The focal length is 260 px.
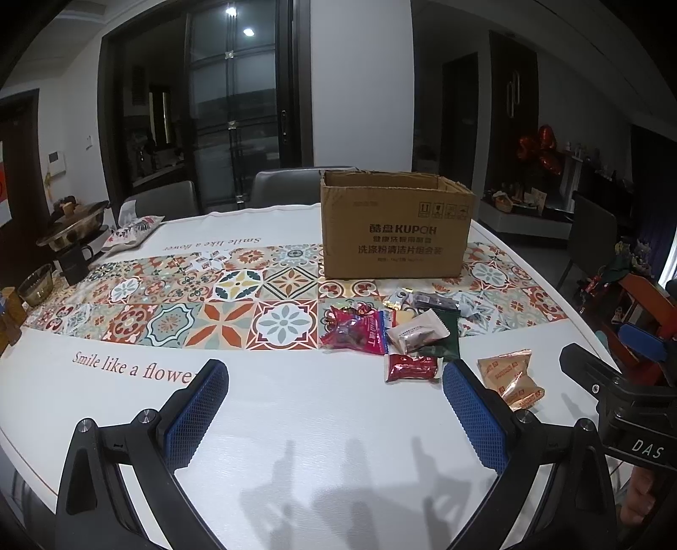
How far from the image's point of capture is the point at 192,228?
2.185 feet

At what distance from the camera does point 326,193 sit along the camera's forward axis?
13.32 inches

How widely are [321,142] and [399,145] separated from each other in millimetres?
461

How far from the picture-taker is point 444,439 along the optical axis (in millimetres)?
198

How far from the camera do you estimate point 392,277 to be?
417 mm

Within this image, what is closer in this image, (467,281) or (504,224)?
(467,281)

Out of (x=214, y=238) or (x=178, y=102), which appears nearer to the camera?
(x=214, y=238)

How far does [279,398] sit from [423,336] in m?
0.169

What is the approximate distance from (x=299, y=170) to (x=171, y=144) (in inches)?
134.93

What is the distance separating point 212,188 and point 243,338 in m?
1.590

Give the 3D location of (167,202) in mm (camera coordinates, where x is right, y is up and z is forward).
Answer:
(-651, 332, 816)

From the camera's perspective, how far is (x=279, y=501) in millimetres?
156

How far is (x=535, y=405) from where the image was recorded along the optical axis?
0.206 metres

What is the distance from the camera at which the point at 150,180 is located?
1.768m

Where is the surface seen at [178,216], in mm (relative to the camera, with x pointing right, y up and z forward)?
(-594, 269, 834)

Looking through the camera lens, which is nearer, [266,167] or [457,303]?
[457,303]

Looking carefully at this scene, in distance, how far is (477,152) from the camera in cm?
224.4

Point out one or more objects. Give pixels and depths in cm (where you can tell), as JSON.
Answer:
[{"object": "printed bag", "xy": [133, 231], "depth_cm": 57.3}, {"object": "white tablecloth", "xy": [296, 423], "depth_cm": 22.1}, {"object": "open cardboard box", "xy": [396, 231], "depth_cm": 36.8}, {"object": "glass bowl", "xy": [38, 284]}, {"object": "pot", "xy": [72, 231]}, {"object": "black mug", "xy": [74, 258]}]
